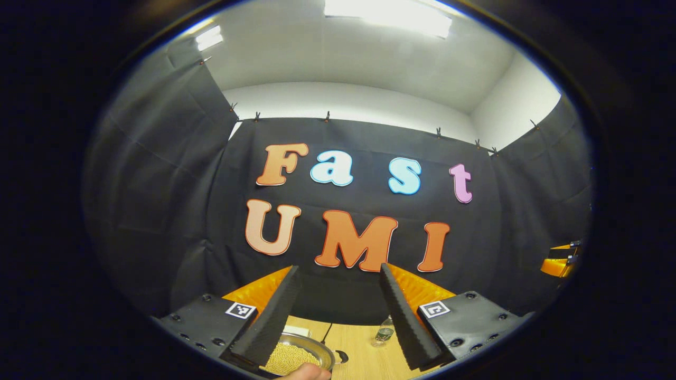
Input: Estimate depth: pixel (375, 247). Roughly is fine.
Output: approx. 24 inches
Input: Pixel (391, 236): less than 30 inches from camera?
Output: yes
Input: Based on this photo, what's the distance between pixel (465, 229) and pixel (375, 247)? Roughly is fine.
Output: approx. 15 inches
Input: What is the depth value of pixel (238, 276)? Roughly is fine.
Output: approx. 25 inches
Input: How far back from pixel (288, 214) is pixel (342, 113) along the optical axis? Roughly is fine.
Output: approx. 18 inches
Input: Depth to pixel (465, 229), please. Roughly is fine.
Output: approx. 21 inches
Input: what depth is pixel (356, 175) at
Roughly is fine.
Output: approx. 29 inches
